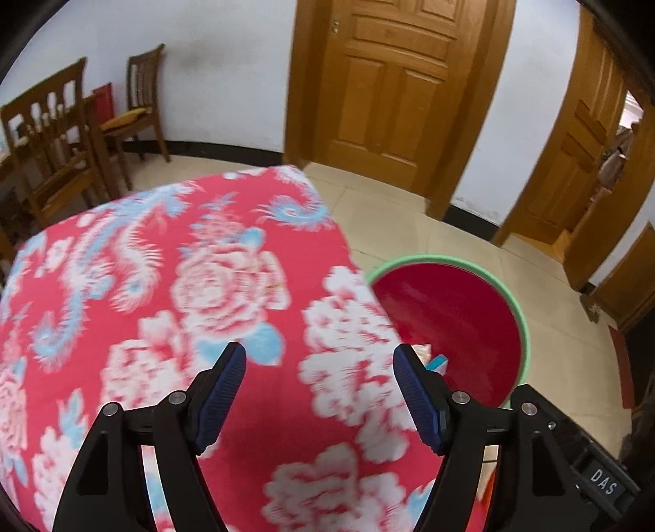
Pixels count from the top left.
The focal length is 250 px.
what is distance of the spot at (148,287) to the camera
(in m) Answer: 0.216
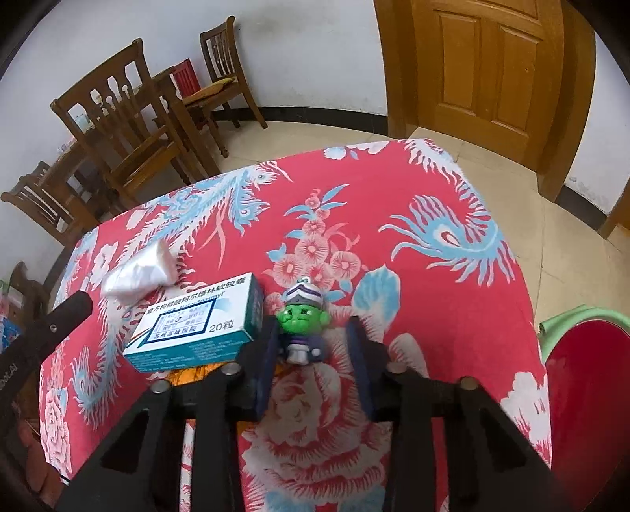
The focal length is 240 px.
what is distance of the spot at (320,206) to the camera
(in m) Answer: 0.190
